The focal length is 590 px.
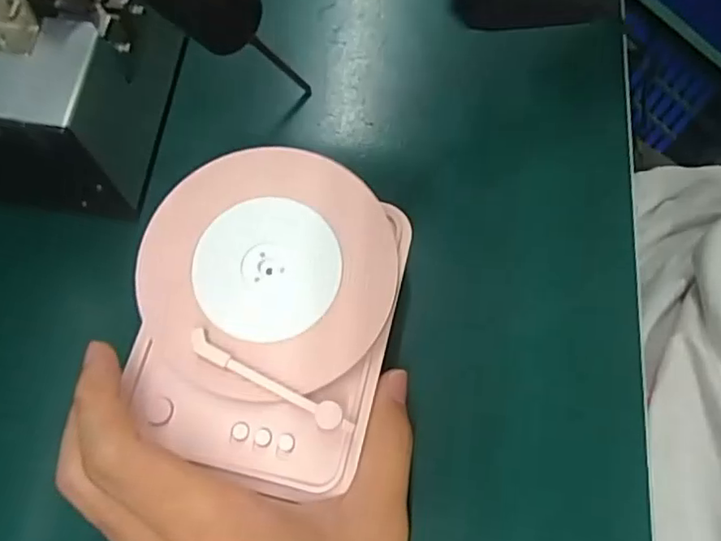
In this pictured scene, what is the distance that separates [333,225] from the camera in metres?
0.246

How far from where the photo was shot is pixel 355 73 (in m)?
0.336

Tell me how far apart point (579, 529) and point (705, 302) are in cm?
15.3

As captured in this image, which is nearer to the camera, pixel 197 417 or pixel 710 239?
pixel 197 417

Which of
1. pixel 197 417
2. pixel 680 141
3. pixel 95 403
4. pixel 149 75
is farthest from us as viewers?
pixel 680 141

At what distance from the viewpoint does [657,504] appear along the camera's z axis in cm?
32.6

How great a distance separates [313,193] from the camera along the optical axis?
0.813ft

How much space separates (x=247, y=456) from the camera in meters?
0.225

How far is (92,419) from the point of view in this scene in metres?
0.193

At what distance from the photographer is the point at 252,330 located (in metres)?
0.234

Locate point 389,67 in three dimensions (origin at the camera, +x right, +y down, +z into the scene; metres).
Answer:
(0.016, -0.116, 0.339)

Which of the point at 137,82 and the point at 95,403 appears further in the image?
the point at 137,82

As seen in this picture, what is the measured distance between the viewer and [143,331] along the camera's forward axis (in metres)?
0.234

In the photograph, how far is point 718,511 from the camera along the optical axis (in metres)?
0.308

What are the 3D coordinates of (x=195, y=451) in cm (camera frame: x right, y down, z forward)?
(-6.3, 6.9, 22.6)

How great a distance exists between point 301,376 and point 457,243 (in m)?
0.151

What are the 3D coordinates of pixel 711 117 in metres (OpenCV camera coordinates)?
(0.469, -0.205, 0.795)

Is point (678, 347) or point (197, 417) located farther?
point (678, 347)

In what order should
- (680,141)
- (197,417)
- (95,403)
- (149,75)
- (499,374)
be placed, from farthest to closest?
(680,141) > (499,374) > (149,75) > (197,417) > (95,403)

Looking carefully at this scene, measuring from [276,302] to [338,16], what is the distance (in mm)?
193

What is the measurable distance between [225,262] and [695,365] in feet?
0.879

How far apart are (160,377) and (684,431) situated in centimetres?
28.1

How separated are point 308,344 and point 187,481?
0.218 feet
